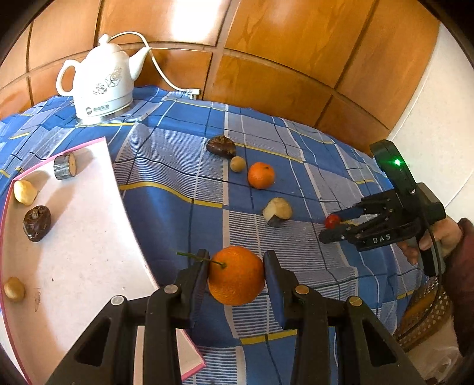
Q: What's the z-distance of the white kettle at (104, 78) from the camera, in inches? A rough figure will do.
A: Roughly 8 inches.
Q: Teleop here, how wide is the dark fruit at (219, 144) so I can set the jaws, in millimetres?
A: Roughly 49 millimetres.
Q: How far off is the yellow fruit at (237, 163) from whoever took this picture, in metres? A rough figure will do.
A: Roughly 0.27 metres.
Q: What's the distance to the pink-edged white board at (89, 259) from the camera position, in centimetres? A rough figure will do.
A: Roughly 13 centimetres.
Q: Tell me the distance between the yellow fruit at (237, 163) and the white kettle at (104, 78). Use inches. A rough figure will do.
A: Roughly 13 inches.
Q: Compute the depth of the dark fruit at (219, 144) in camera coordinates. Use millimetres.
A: Roughly 279 millimetres.
